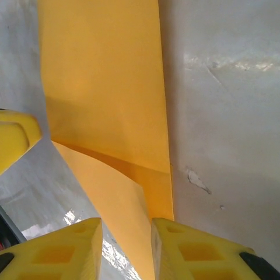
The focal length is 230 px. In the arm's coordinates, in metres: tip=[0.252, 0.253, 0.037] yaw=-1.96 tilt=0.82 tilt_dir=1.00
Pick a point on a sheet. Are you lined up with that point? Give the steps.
Sheet: pixel (102, 76)
Going straight down, the gripper lands at: (163, 205)
Offset right in the picture ≈ -0.039 m
Offset up in the picture ≈ 0.059 m
Picture right, in the arm's axes = (cos(yaw), sin(yaw)) = (cos(-1.96), sin(-1.96)) = (-0.379, -0.925)
Picture up, in the arm's axes = (-sin(yaw), cos(yaw)) = (0.925, -0.379)
Move = offset right × picture right + offset up × picture up = -0.039 × (-0.379, -0.925) + 0.059 × (0.925, -0.379) = (0.069, 0.014) m
New position = tip + move = (0.252, 0.253) + (0.069, 0.014) = (0.321, 0.267) m
Length of the move = √(0.069² + 0.014²) = 0.070 m
Lined up (within 0.02 m)? 0.070 ≥ 0.02, so no
